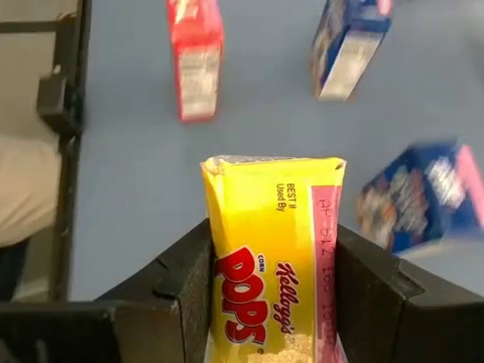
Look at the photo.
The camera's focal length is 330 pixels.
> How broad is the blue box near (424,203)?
7.0 cm
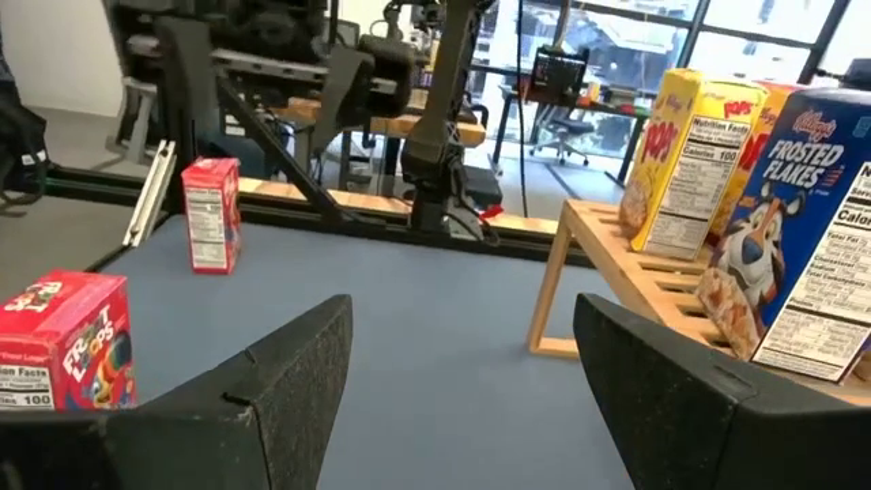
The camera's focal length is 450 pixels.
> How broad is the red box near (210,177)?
5.7 cm
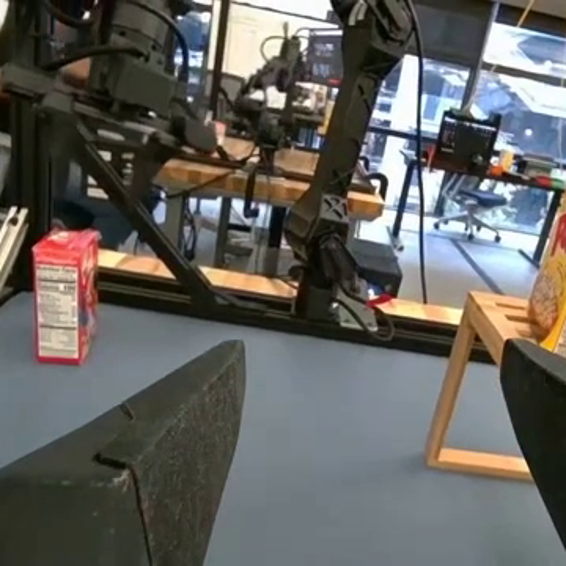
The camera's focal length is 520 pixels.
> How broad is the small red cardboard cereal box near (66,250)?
5.8 cm
